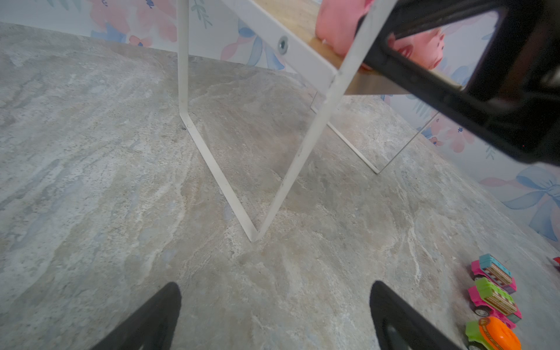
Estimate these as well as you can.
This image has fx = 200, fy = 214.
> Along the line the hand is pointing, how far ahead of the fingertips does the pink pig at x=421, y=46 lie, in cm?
about 13.9 cm
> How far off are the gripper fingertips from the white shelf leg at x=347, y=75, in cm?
about 10.0 cm
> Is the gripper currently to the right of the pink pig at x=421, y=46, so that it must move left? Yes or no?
no
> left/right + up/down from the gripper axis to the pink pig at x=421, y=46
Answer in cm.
13.0 cm right / 10.8 cm up
